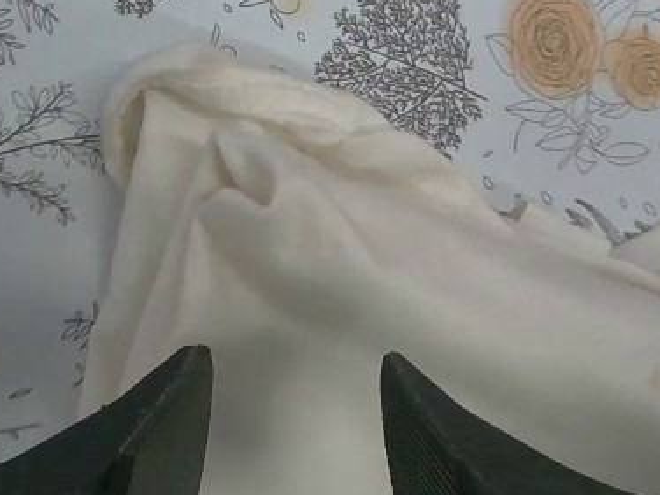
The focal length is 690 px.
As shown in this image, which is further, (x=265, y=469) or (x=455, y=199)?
(x=455, y=199)

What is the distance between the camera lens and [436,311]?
0.590 ft

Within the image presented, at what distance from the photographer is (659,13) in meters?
0.26

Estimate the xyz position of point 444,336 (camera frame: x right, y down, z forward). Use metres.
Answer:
(0.030, 0.023, 0.182)

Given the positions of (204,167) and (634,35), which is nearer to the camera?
(204,167)

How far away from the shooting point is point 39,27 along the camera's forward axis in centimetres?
18.6

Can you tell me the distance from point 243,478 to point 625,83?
0.20 meters

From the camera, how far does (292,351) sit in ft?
0.58

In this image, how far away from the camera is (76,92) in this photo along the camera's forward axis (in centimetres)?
18.9

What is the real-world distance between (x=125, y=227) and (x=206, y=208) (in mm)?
29

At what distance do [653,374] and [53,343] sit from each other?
17.0 cm

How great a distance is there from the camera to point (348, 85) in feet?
0.72

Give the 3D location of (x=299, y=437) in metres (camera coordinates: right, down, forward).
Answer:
(-0.008, 0.051, 0.182)

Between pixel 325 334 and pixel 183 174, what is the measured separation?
0.186 feet

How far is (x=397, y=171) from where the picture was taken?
207 mm

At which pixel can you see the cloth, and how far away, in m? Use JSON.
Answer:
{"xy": [451, 292], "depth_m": 0.182}

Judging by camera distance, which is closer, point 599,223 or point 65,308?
point 65,308

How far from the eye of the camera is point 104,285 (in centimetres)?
19.3
